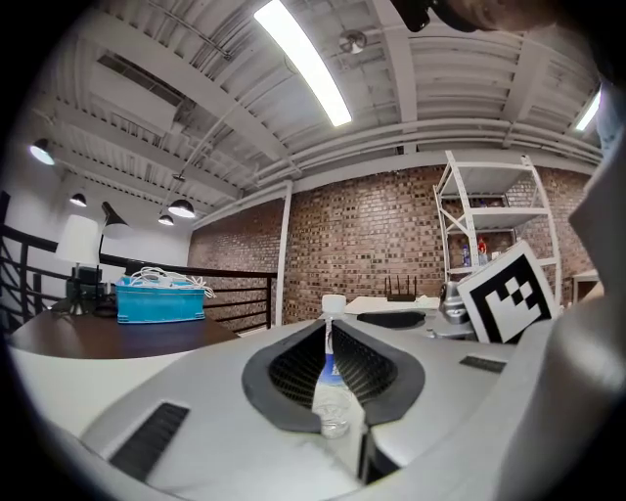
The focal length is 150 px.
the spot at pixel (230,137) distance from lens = 1.71 meters
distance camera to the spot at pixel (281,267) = 2.05 meters
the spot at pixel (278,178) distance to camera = 2.48 meters
